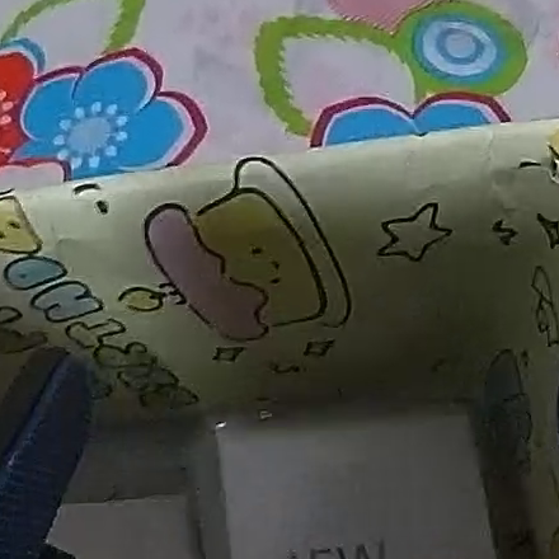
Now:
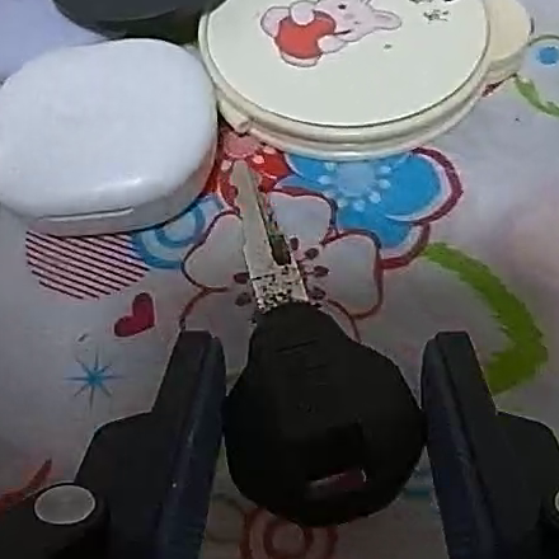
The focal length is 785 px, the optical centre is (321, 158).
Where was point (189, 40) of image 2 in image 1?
out of view
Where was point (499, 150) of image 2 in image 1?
out of view
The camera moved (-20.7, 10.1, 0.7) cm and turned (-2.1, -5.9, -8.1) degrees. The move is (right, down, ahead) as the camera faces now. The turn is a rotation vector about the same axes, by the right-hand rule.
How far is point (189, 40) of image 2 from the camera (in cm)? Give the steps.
Match in image 1: out of view, so can't triangulate
Depth by eye ~ 19.6 cm
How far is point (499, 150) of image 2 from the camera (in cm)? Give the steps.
Match in image 1: out of view, so can't triangulate
Depth by eye ~ 17.7 cm
